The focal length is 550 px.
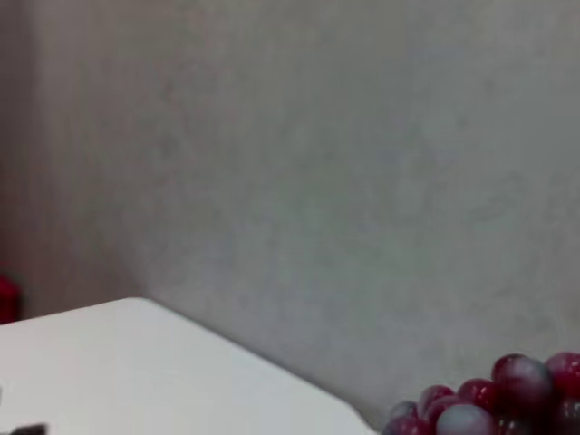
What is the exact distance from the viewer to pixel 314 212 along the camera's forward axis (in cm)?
66.7

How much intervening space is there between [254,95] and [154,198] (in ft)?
0.861

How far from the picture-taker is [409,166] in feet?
1.908

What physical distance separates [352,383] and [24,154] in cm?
81.8

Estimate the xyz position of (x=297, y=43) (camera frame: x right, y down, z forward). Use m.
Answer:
(0.002, -0.209, 0.655)

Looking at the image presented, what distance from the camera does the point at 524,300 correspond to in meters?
0.524

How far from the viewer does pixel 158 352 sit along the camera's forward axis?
728mm

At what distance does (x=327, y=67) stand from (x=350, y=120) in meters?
0.069

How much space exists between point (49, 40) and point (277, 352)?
0.701m

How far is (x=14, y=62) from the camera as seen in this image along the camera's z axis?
3.545ft

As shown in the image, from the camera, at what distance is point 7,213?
1.169m

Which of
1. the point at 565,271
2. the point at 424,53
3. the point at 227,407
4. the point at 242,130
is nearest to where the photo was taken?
the point at 565,271

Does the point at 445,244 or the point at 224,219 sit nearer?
the point at 445,244

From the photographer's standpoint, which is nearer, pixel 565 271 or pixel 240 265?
pixel 565 271

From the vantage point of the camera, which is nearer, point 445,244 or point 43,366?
point 445,244

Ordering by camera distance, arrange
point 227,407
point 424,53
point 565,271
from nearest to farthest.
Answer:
point 565,271 < point 424,53 < point 227,407

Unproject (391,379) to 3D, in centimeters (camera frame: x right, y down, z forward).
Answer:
(10.8, 18.2, 62.6)

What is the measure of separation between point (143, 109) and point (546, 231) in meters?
0.606

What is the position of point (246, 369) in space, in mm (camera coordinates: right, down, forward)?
(-64, 197, 719)

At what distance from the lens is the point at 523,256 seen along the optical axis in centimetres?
52.0

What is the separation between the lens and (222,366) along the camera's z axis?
2.340 feet

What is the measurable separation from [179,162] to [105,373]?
316mm

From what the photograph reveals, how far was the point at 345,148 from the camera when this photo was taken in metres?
0.629
